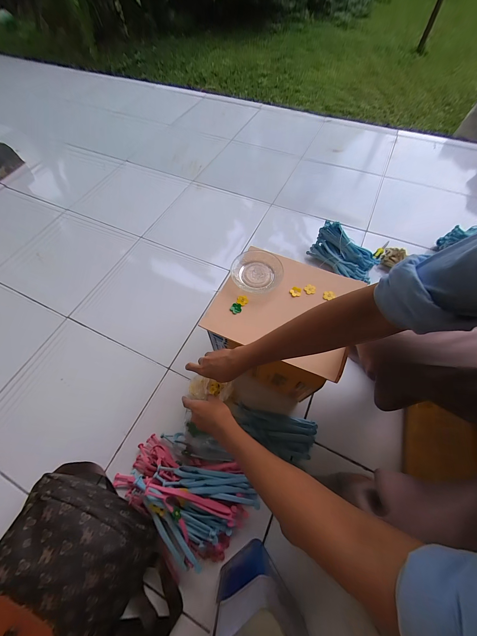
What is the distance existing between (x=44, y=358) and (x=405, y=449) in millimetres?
1013

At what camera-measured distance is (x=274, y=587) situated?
0.378 metres

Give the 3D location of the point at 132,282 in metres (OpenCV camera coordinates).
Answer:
(-0.379, -0.128, 0.840)

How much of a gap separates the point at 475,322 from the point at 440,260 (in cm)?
6.6

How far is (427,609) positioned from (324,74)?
111.57 inches

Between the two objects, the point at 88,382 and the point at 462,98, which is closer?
the point at 88,382

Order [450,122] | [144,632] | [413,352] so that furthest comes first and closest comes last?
[450,122] > [144,632] > [413,352]

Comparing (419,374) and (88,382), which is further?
(88,382)

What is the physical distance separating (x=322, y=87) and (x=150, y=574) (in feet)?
9.368

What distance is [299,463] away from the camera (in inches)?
22.71

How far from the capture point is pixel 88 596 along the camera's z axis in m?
0.380

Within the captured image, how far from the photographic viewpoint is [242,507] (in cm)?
50.9

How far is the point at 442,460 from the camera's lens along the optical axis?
0.437m

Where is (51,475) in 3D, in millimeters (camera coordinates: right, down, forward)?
(-377, 316, 471)

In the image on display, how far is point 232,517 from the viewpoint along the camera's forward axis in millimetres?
484

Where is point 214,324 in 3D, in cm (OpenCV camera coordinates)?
(-4.7, 1.4, 46.6)

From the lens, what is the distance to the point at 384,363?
33.3cm

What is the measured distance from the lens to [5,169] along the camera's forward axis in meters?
1.068

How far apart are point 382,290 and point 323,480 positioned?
48.4cm

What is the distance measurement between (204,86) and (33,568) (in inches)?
116.70

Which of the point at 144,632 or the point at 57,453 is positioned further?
the point at 57,453

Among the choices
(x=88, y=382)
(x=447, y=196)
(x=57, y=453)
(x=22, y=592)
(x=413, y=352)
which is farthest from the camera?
(x=447, y=196)

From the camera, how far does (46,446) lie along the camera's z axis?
1.968 ft
